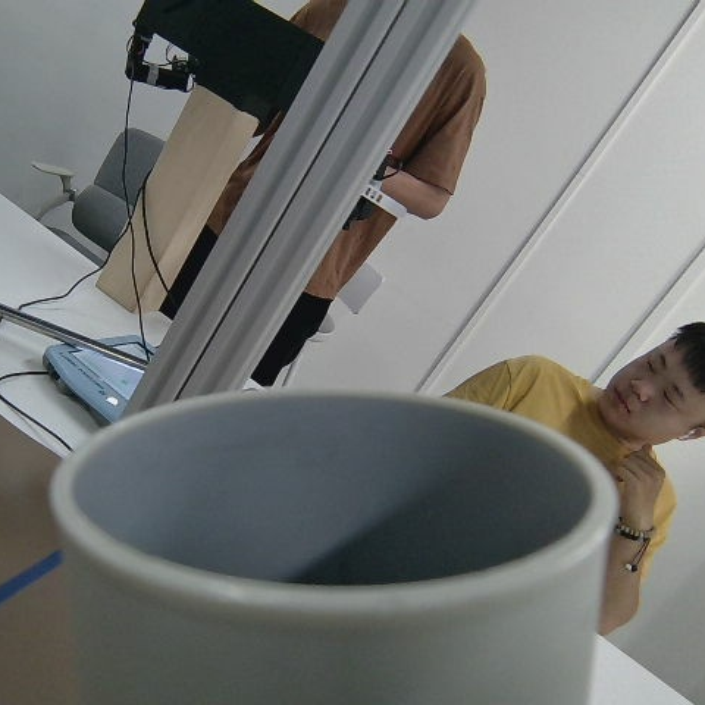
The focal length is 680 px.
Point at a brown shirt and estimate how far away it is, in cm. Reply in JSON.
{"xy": [432, 143], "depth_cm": 153.4}
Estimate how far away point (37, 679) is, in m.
0.38
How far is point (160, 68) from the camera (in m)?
1.23
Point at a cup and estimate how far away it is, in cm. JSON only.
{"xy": [275, 547], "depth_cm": 14.4}
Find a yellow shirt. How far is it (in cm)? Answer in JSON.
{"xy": [533, 388], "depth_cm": 139.6}
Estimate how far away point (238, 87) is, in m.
1.09
